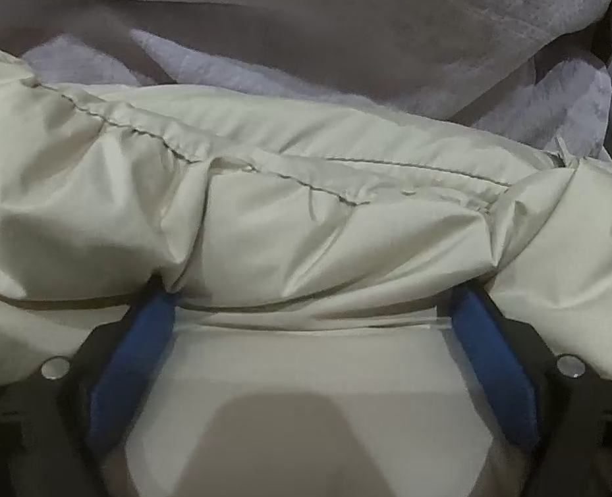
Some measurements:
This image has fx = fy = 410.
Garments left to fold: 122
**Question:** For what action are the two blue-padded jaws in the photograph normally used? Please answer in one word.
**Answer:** Gripping

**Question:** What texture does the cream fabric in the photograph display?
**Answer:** Puffy, wrinkled and stitched

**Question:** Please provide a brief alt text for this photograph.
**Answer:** Two dark jaws with blue pads are positioned at a puffy cream fabric item, with sheer pale material behind it.

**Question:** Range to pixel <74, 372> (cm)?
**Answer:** about 7.2cm

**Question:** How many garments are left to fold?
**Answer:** There are 122 garments left to fold.

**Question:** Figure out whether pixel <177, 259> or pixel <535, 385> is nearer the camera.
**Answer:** pixel <535, 385>

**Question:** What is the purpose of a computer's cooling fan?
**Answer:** A cooling fan moves air through the computer to prevent its components from overheating.

